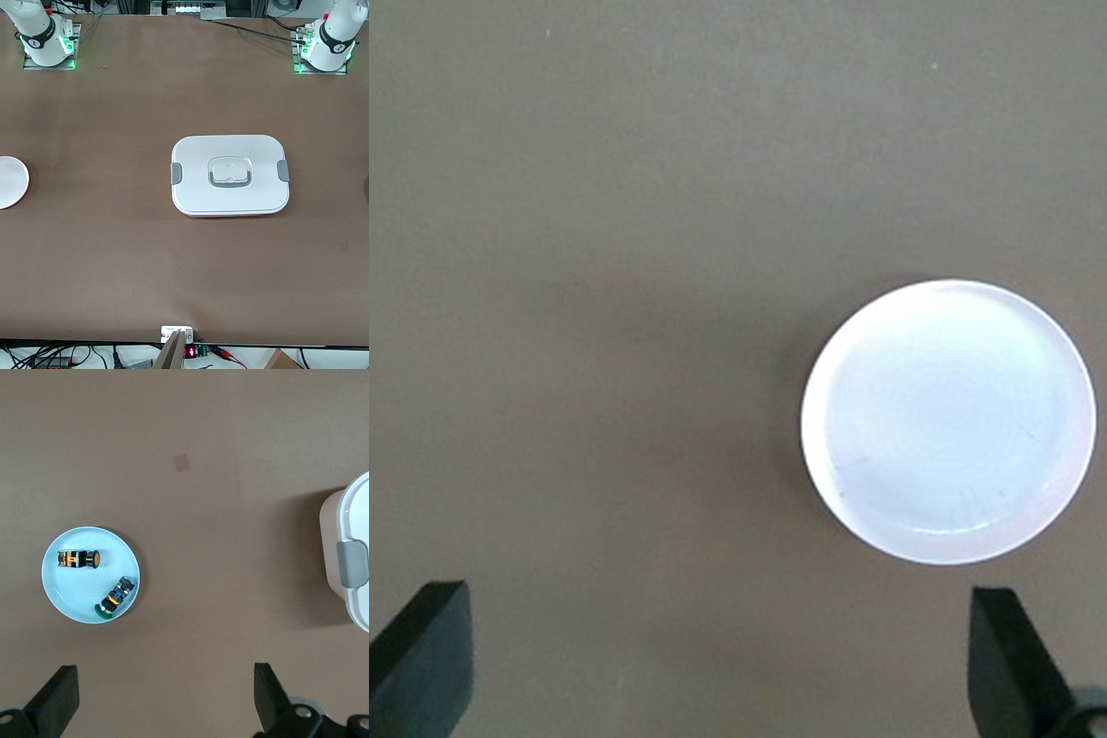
The horizontal offset in the image from the tool tip to the plate at pixel (950, 422) is 0.121 metres to the right.
Measured along the approach axis, the fingertips are short of the plate at pixel (950, 422) by 0.382 metres.
